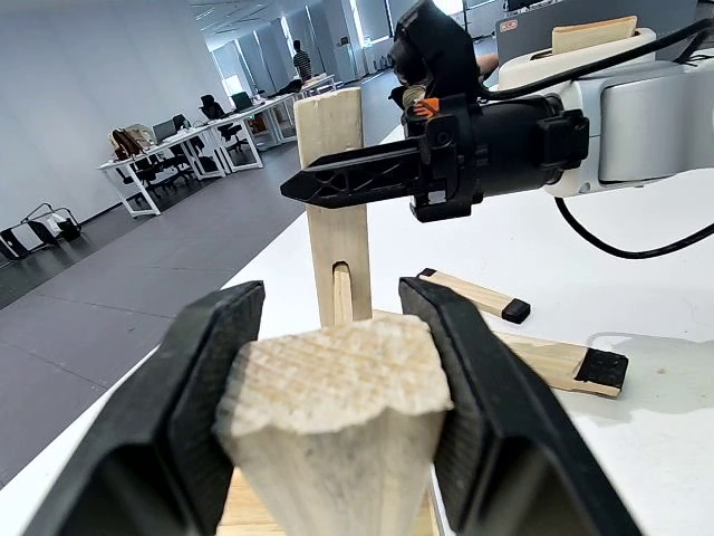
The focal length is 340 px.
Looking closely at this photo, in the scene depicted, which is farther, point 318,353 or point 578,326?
point 578,326

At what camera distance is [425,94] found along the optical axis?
0.732 ft

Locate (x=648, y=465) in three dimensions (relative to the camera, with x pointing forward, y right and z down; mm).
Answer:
(200, 176, 109)

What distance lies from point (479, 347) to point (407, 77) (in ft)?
0.746

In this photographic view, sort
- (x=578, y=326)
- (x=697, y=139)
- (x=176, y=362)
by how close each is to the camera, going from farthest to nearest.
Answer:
(x=578, y=326) > (x=697, y=139) > (x=176, y=362)

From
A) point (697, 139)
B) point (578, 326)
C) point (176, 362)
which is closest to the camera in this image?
point (176, 362)

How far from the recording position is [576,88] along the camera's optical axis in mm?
185

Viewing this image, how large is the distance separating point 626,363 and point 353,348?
0.888 feet

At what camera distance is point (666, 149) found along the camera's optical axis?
0.600 feet

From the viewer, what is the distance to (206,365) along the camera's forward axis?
64 millimetres

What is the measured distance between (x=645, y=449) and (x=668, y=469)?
0.048ft

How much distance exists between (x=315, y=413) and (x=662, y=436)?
0.260 metres

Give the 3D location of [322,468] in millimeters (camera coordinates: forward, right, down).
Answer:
(63, -6, 35)

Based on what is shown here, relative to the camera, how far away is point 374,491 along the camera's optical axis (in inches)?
2.70

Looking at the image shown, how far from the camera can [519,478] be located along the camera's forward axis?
5.2 centimetres

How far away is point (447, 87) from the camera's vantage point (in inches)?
8.54

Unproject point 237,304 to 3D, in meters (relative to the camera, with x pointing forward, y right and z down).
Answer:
(0.078, -0.027, 0.005)

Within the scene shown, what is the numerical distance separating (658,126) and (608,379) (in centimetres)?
16.6

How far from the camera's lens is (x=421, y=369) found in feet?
0.214

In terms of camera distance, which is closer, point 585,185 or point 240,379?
point 240,379

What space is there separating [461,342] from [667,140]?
0.209m

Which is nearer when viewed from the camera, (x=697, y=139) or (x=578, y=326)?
(x=697, y=139)

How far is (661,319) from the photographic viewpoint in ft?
0.908
